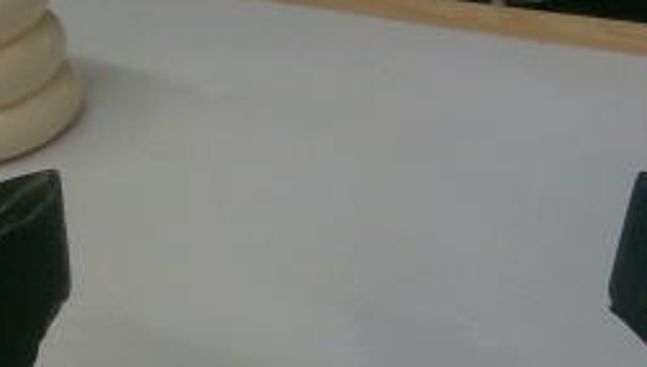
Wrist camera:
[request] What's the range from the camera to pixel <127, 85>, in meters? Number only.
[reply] 0.363
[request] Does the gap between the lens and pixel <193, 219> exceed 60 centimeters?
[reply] No.
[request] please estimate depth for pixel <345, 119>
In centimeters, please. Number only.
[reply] 32.2
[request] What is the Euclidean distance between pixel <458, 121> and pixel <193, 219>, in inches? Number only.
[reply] 6.1
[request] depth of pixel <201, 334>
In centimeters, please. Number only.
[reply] 21.5
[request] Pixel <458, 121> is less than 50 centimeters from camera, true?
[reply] Yes.
